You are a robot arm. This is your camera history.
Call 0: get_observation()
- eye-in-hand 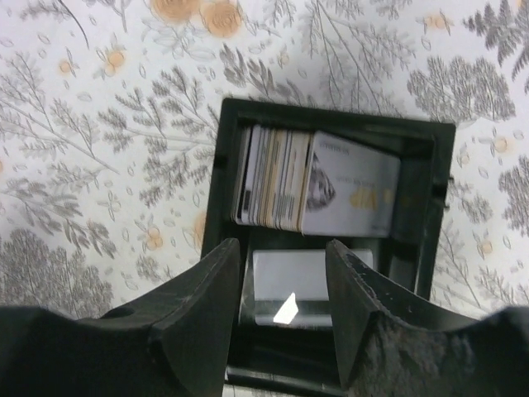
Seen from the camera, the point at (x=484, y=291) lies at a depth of 24.2 cm.
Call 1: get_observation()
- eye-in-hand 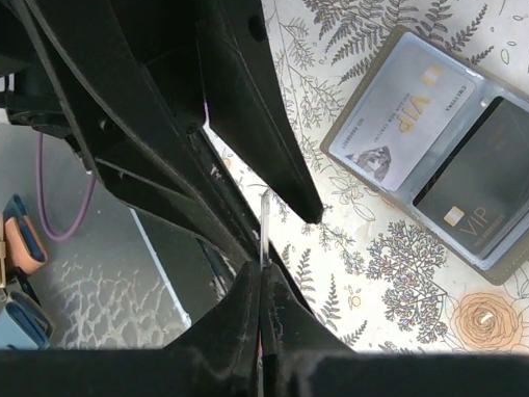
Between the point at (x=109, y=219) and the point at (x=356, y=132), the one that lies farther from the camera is the point at (x=109, y=219).
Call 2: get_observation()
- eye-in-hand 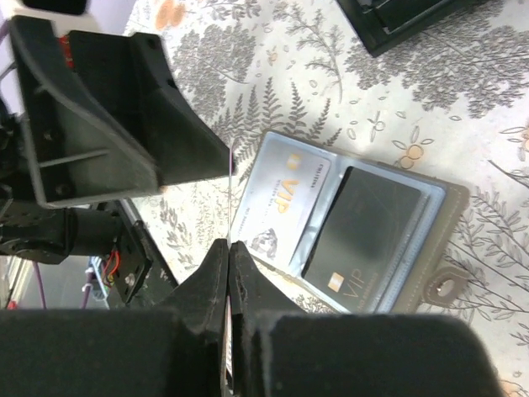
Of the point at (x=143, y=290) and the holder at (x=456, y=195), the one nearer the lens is the holder at (x=456, y=195).
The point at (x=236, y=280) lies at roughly 9.7 cm from the camera.
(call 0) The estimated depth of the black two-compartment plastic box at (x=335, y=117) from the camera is 18.2 cm.
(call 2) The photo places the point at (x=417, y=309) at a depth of 21.9 cm.
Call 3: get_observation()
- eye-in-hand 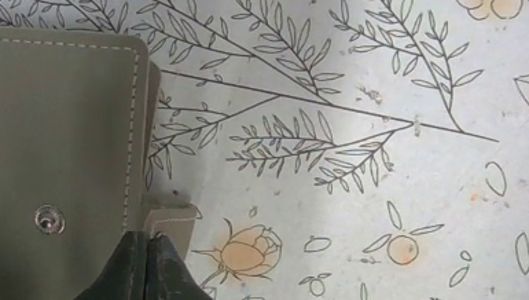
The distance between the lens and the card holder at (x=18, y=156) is 15.3 cm.
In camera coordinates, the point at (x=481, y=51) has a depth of 18.3 cm.
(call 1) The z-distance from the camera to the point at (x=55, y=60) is 14.3 cm.
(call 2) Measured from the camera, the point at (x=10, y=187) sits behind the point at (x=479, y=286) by 7.5 cm.
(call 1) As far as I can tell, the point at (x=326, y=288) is 35.4 cm from the camera.
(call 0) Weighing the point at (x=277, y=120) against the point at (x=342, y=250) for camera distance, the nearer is the point at (x=342, y=250).
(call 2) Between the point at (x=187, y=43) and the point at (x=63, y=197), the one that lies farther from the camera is the point at (x=187, y=43).
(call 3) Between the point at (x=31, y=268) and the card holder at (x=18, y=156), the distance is 3.2 cm.
